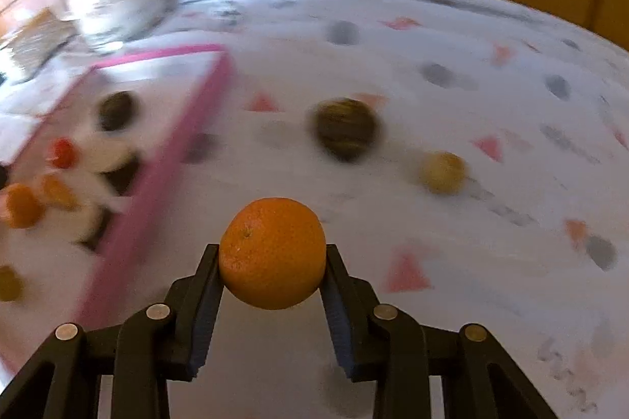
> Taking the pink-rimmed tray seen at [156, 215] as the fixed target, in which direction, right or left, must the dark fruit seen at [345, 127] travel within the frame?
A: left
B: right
A
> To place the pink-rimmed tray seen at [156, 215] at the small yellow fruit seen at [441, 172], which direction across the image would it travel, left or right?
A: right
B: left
A
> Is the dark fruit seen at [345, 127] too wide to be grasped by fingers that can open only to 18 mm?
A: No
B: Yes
B
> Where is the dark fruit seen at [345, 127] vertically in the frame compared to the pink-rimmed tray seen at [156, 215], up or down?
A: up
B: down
A
